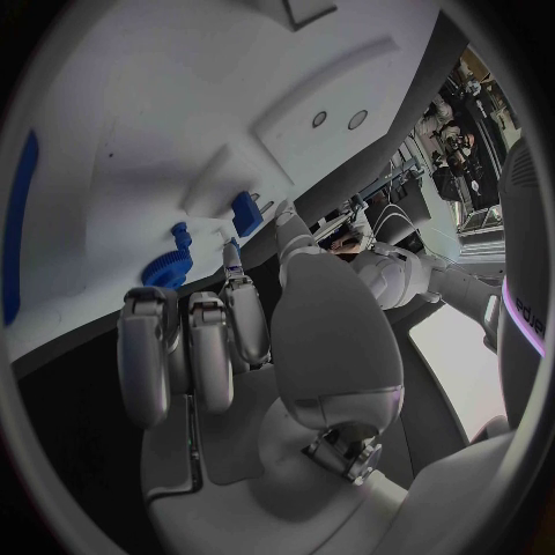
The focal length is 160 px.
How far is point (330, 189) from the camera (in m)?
0.300
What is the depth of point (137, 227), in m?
0.079
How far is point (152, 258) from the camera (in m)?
0.121
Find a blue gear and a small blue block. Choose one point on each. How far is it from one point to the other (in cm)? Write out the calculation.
Blue gear: pixel (168, 260), depth ≈ 13.1 cm
Small blue block: pixel (245, 212), depth ≈ 11.6 cm
Gap across the image ≈ 8.5 cm
Depth gap = 13.1 - 11.6 = 1.5 cm
Total distance = sqrt(gap across the image^2 + depth gap^2) = sqrt(8.5^2 + 1.5^2) = 8.6 cm
